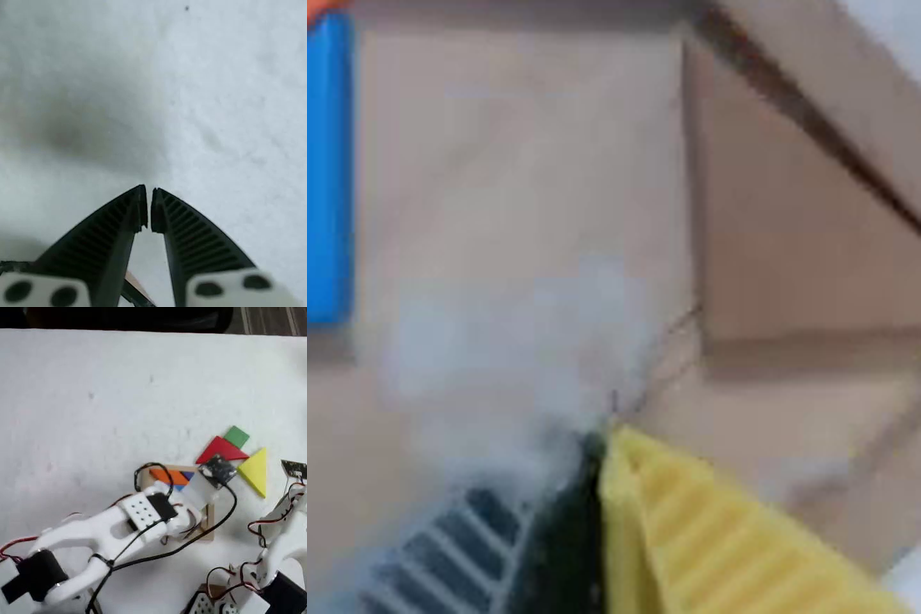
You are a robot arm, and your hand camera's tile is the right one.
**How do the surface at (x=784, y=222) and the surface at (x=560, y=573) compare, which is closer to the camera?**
surface at (x=560, y=573)

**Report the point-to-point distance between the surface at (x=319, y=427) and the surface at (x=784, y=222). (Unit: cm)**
5.8

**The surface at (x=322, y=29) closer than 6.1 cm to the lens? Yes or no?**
no

